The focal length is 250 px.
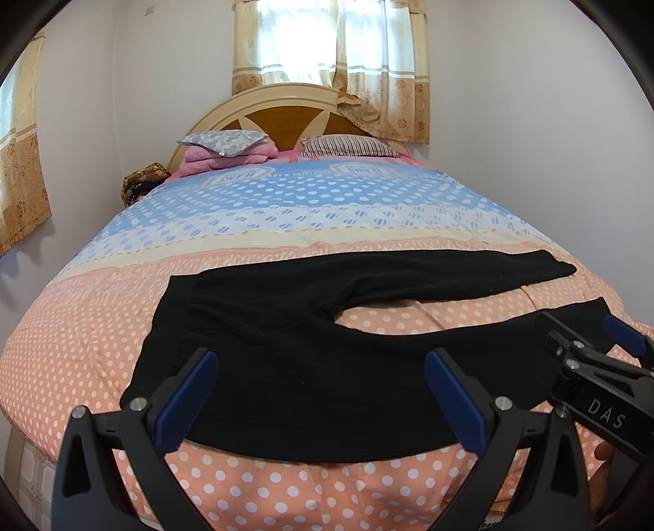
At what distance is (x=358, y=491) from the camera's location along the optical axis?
11.3cm

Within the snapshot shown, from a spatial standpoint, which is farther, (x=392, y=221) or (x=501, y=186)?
(x=501, y=186)

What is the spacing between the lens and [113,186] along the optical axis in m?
1.353

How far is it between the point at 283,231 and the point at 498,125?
1.698m

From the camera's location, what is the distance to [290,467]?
130 mm

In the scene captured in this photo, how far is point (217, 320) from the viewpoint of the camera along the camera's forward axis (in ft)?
0.885

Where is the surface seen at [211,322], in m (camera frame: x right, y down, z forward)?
(-0.126, 0.049, 0.270)

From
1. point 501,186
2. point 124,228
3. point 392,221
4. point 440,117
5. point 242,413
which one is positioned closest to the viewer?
point 242,413

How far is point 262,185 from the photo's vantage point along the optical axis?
2.808ft

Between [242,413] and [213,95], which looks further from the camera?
[213,95]

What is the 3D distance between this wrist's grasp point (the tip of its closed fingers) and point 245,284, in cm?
23.4

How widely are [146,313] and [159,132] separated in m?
1.895

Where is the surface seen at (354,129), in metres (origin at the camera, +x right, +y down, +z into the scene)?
(0.247, -1.080, 1.557)

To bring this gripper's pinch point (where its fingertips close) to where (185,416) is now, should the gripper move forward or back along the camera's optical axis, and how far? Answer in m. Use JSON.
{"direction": "back", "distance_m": 0.059}

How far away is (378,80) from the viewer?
135.1 centimetres

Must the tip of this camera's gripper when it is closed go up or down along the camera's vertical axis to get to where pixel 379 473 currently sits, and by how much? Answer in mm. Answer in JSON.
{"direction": "down", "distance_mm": 90}

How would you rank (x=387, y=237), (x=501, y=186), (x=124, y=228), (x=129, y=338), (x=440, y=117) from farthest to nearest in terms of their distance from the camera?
(x=440, y=117), (x=501, y=186), (x=124, y=228), (x=387, y=237), (x=129, y=338)

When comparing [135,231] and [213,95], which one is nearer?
[135,231]

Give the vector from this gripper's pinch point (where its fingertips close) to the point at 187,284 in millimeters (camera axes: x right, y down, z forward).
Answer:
(-198, -28, 210)

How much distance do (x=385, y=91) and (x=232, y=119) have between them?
3.682 feet

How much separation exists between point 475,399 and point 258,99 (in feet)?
6.324

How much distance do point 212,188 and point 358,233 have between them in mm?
670

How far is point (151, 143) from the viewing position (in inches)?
56.77

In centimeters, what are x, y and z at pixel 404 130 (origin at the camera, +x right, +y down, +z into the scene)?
(63.3, -111.3, 155.9)

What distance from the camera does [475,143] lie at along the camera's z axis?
1.445m

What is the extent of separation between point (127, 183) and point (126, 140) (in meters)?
0.527

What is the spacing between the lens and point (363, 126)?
1.538 metres
